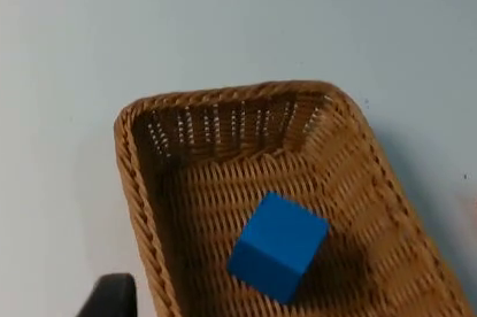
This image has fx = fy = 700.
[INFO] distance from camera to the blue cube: 489 millimetres.
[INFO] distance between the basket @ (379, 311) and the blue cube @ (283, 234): 100 millimetres.
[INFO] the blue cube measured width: 50 millimetres.
